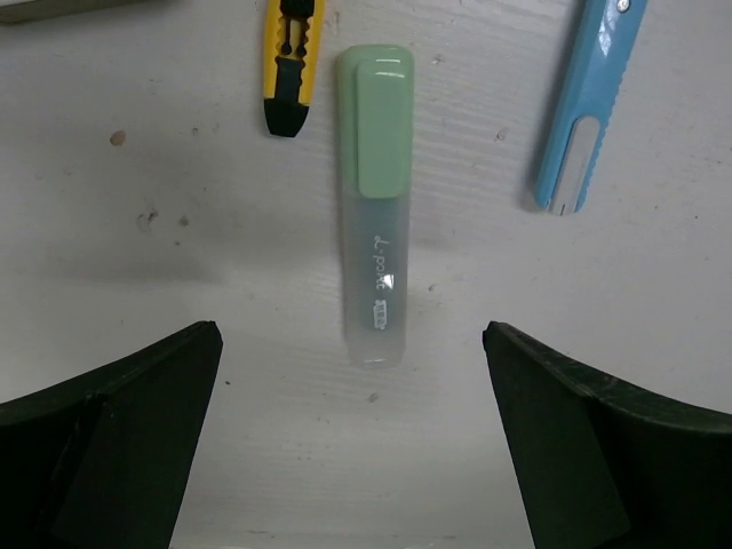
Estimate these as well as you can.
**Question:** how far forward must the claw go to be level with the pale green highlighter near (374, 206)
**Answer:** 3.2 centimetres

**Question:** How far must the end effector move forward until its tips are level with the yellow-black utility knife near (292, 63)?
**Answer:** 5.1 centimetres

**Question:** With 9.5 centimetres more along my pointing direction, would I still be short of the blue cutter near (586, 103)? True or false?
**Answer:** False

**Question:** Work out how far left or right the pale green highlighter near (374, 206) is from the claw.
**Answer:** Right 0.8 centimetres

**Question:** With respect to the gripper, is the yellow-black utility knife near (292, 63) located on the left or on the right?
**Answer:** Left

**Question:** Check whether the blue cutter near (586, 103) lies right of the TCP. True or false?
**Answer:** True

